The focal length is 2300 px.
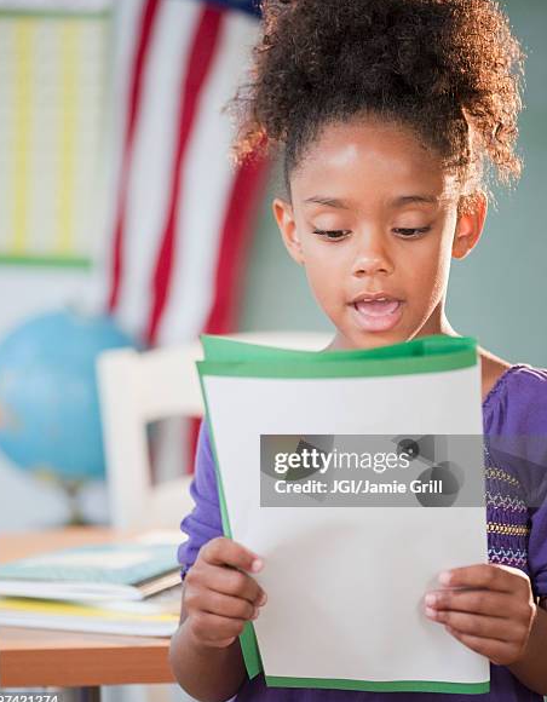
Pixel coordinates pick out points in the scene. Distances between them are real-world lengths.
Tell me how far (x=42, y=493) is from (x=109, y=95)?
3.30ft

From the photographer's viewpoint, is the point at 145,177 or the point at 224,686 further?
the point at 145,177

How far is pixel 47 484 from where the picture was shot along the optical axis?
220 inches

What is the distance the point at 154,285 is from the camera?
551 cm

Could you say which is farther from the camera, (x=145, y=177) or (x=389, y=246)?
(x=145, y=177)

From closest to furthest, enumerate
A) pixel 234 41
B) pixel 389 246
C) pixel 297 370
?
pixel 297 370 < pixel 389 246 < pixel 234 41

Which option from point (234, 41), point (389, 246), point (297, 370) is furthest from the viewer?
point (234, 41)

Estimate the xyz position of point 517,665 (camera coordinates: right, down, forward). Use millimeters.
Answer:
(173, 223, 1633)

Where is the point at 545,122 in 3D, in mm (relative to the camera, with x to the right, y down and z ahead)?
(658, -553, 5581)

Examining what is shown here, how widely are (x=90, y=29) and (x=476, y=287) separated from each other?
1.15 m

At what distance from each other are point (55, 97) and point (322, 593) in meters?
4.31

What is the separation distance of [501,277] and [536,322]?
0.14 metres

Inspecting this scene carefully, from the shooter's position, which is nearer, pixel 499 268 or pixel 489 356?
pixel 489 356

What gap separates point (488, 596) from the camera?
147 centimetres

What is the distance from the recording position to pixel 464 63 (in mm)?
1861

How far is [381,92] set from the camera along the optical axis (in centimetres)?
180

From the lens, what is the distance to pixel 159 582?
2.22 metres

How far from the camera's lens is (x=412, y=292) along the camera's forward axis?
1746mm

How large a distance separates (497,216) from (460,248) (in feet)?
11.9

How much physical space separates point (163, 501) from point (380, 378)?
2246mm

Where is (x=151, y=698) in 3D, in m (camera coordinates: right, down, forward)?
(-0.21, 0.59, 3.94)

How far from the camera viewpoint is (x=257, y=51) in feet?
6.68

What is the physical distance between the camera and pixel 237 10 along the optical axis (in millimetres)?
5382
